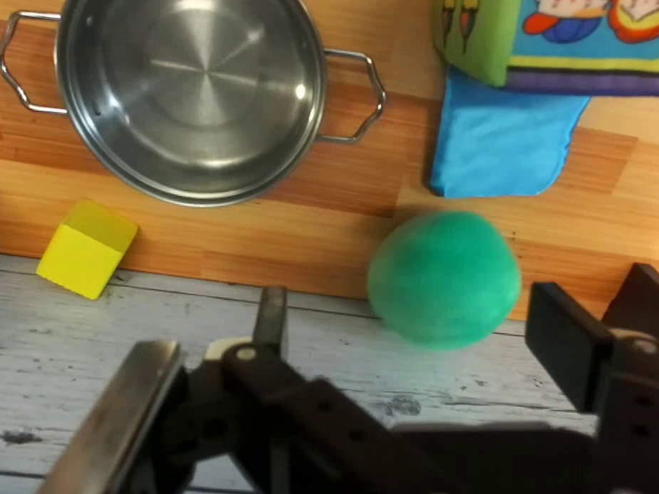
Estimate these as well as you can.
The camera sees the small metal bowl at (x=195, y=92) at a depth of 9 inches.
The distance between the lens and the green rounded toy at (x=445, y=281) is 9 inches.
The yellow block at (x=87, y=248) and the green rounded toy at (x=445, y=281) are 6 inches apart.
